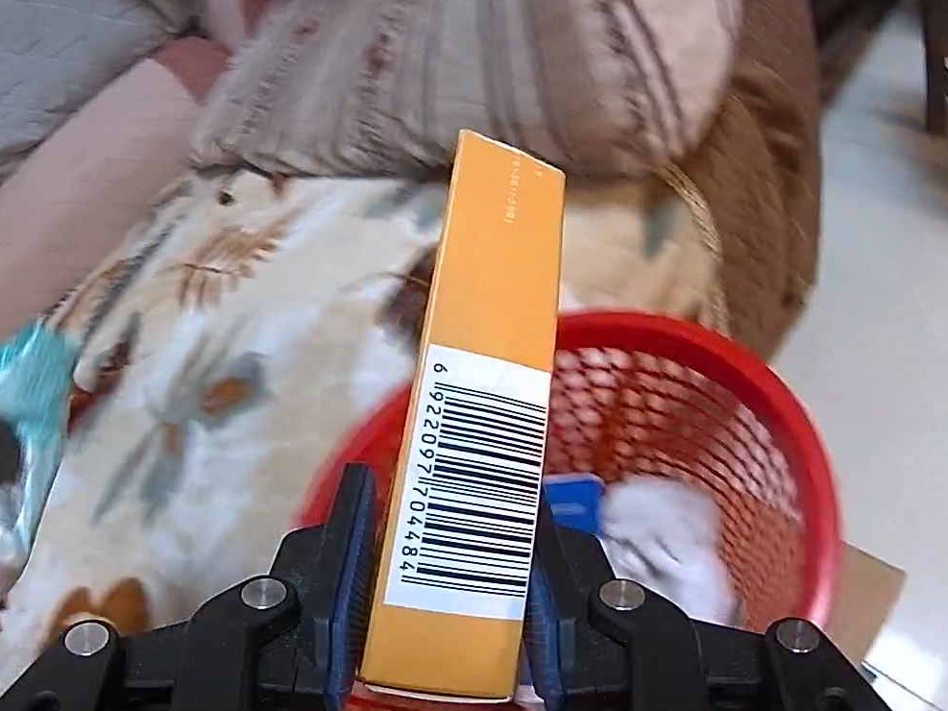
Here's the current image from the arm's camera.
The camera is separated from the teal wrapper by 0.133 meters.
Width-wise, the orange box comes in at 0.024 meters.
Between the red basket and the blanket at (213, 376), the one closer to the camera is the red basket.
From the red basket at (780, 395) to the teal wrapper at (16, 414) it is 0.241 meters.
